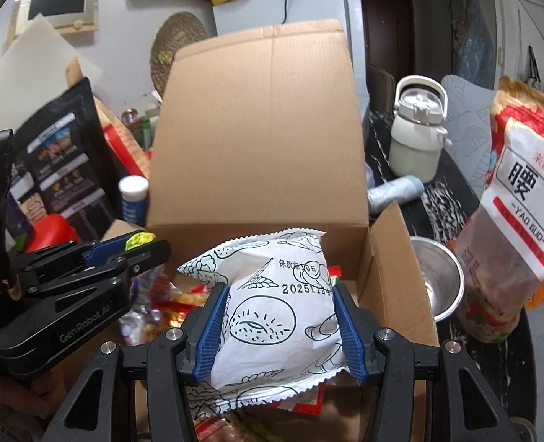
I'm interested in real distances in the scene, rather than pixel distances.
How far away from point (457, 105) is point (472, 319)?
0.570m

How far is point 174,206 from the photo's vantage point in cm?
23.1

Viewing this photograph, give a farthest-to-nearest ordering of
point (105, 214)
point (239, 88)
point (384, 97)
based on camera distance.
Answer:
point (384, 97), point (105, 214), point (239, 88)

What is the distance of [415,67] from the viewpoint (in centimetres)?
231.9

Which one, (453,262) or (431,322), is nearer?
(431,322)

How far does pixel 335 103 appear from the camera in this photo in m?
0.202

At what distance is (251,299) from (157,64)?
0.473 metres

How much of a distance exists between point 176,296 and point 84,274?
0.121 m

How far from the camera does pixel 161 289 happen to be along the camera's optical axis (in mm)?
201

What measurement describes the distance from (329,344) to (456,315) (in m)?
0.191

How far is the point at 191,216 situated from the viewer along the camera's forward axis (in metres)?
0.227

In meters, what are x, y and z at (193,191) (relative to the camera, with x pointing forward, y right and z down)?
(0.227, -0.080, -0.030)

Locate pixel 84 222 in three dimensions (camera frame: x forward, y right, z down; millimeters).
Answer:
(231, -240, 1)

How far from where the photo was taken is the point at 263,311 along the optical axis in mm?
96

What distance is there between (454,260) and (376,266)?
99 mm

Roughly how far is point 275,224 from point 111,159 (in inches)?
8.07

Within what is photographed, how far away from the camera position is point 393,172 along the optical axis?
396 millimetres

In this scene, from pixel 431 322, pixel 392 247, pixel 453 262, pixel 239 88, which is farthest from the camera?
pixel 239 88

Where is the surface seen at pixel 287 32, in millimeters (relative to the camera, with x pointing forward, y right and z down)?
(219, 16, -230)

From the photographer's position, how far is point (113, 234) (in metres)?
0.207

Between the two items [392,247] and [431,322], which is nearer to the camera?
[431,322]

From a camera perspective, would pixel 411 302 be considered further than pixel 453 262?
No

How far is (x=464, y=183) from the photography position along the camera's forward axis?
0.355m
